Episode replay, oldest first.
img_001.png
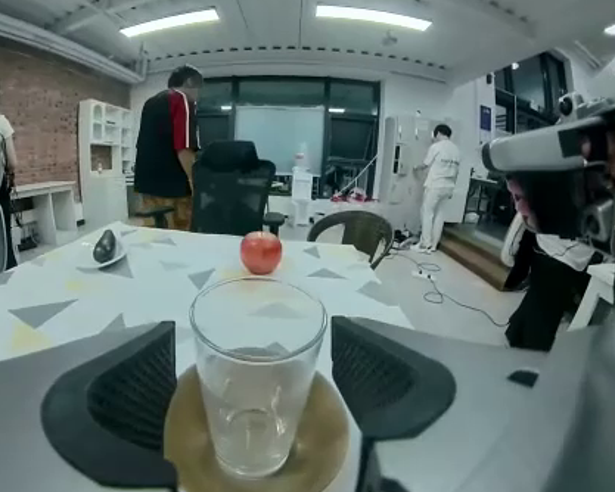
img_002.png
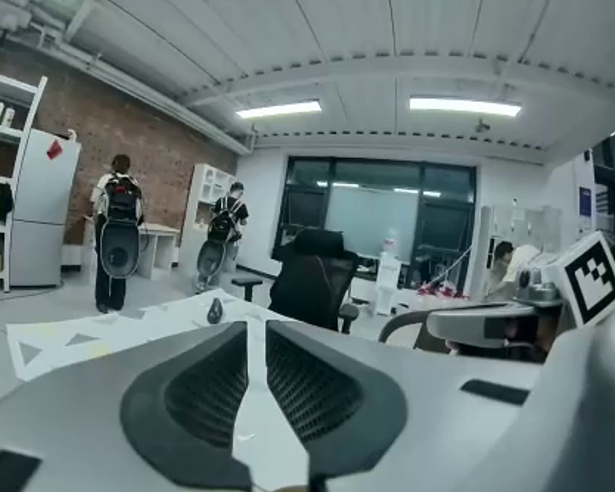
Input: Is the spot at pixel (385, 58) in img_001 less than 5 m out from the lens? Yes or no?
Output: yes
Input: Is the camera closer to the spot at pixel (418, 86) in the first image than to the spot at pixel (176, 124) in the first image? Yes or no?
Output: no
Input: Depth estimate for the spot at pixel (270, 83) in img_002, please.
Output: 2.22 m from the camera.
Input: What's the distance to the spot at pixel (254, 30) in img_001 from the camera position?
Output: 2.21 m or so.
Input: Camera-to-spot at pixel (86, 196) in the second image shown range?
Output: Around 1.85 m.
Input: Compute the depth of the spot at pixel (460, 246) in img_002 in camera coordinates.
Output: It's roughly 3.75 m from the lens.
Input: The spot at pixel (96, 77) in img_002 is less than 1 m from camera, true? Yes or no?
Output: no
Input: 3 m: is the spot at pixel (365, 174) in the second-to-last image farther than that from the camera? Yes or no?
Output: yes
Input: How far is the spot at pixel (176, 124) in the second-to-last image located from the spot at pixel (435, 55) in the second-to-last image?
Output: Just about 4.14 m.
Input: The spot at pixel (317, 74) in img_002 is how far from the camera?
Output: Depth: 2.04 m.
